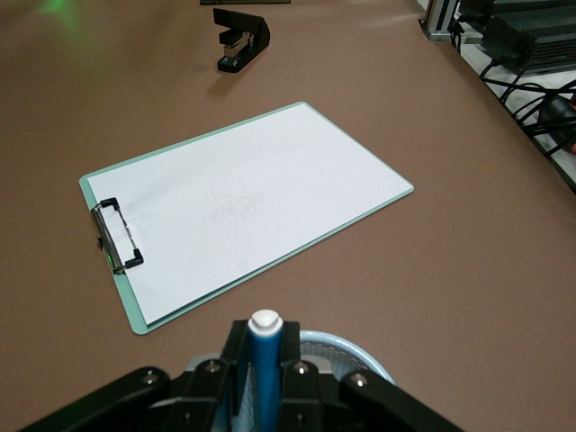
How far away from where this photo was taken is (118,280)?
0.302 metres

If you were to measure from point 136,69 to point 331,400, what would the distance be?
0.618m

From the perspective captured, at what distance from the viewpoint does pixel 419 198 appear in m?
0.375

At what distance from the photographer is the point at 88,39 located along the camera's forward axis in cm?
65.9

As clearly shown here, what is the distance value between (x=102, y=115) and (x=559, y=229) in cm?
57.0

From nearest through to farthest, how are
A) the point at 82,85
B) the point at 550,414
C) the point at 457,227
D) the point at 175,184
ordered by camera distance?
1. the point at 550,414
2. the point at 457,227
3. the point at 175,184
4. the point at 82,85

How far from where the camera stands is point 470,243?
0.334 metres

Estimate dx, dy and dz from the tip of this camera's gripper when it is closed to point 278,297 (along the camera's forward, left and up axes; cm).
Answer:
(13.0, -0.1, -0.8)

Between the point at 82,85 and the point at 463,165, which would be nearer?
the point at 463,165

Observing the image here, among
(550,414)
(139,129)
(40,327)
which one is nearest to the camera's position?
(550,414)

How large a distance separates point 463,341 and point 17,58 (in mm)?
785

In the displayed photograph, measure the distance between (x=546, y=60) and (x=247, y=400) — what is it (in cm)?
68.5

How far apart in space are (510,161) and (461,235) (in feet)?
0.503

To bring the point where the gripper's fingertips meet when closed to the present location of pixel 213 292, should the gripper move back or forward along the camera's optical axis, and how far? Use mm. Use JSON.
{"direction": "forward", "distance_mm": 132}

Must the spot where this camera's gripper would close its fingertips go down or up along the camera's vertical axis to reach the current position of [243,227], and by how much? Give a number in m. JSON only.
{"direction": "up", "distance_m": 0.050}

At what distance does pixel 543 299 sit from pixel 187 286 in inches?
11.90

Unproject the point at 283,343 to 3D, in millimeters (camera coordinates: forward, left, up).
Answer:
(137, 3, -50)

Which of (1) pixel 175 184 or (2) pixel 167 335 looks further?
(1) pixel 175 184

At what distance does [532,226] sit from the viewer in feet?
1.145

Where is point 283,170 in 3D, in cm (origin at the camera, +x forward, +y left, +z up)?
(40.0, 0.8, 5.4)

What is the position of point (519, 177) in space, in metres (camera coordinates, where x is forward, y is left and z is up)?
(0.399, -0.265, 0.046)

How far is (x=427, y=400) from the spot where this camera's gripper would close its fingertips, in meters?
0.147

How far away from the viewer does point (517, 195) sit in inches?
14.94

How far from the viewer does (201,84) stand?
0.543 metres

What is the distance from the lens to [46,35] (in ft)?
2.189

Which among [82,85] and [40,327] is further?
[82,85]

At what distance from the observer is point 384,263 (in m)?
0.318
